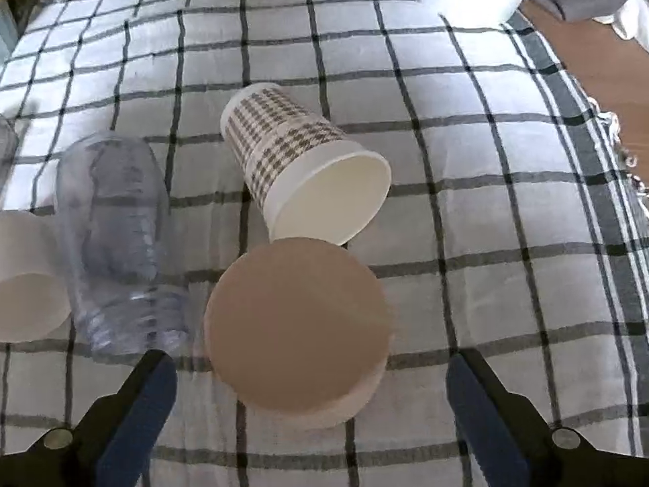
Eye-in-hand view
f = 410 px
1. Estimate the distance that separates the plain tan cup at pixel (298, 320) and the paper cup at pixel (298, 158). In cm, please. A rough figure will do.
They're about 10 centimeters apart.
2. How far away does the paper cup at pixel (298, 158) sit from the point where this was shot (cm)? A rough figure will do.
Estimated at 19 centimeters.
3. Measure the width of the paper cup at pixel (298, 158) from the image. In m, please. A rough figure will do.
That'd be about 0.06 meters.
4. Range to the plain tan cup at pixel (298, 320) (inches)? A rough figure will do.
Close to 5 inches.
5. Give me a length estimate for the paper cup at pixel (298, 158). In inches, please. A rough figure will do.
Estimated 4 inches.
